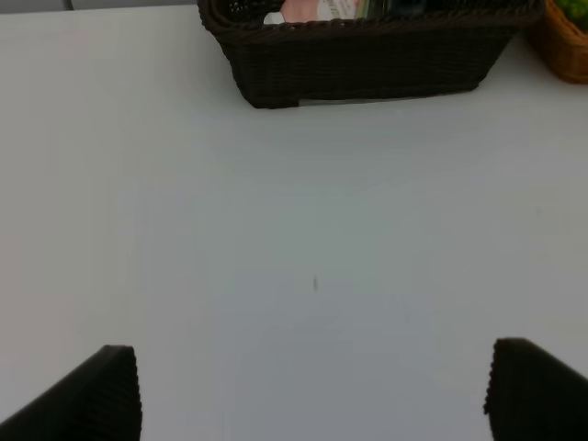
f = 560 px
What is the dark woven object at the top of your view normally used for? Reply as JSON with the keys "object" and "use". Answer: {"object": "basket", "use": "holding and storing items"}
Tell me the distance from the camera to the spot at pixel (502, 337). Answer: It's roughly 39.0 centimeters from the lens.
Measure how far the dark brown basket at (367, 64) and the spot at pixel (138, 132) are from each other. Answer: They're about 21.7 centimeters apart.
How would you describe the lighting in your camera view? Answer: Dim and soft
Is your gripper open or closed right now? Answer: It is open, with its two black fingers spread wide apart.
Roughly how far is the spot at pixel (582, 45) from the spot at pixel (214, 46) in the actual scene? Answer: My estimate is 36.0 centimeters.
Let me know the depth of the dark brown basket at (367, 64). Answer: 50.2 centimeters from the camera.
